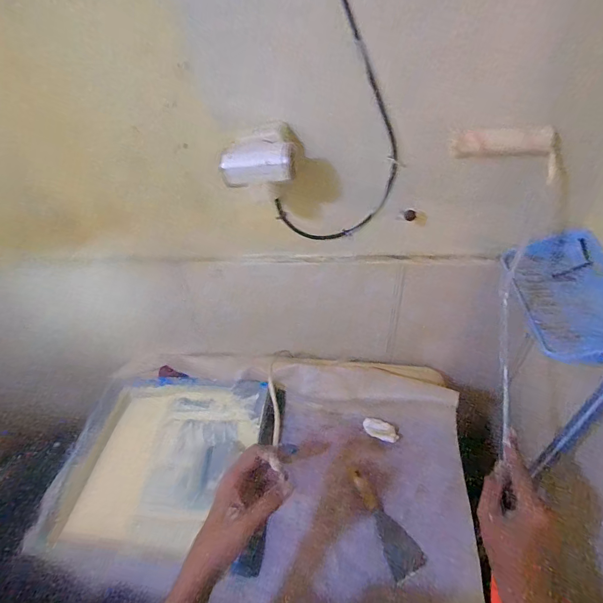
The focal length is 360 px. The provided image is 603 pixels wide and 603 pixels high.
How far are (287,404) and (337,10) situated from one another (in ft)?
1.97

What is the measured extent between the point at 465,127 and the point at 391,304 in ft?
0.99

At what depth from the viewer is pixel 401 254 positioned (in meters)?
0.58

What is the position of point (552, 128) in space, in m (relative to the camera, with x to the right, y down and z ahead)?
(0.295, -0.204, 0.422)

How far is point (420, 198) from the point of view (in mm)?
513

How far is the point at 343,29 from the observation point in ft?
1.33

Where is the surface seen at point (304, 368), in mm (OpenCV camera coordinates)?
(6, 133, 713)

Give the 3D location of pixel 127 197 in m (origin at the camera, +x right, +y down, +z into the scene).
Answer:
(-0.263, -0.157, 0.542)

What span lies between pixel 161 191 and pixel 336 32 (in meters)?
0.33

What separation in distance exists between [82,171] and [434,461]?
0.70 m

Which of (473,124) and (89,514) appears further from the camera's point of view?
(89,514)

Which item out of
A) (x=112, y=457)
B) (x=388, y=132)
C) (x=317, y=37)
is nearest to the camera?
(x=317, y=37)

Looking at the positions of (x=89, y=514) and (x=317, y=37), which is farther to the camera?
(x=89, y=514)

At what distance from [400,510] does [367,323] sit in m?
0.31

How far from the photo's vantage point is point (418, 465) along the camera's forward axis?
0.60 meters

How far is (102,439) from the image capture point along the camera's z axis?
26.13 inches

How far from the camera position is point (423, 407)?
63.2 cm

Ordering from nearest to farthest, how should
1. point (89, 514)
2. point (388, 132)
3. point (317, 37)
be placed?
point (317, 37)
point (388, 132)
point (89, 514)

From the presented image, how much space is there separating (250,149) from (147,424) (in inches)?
21.14

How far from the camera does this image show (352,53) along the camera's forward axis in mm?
420

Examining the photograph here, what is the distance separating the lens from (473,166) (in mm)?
470

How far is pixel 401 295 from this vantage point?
2.078ft

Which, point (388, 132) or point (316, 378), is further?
point (316, 378)
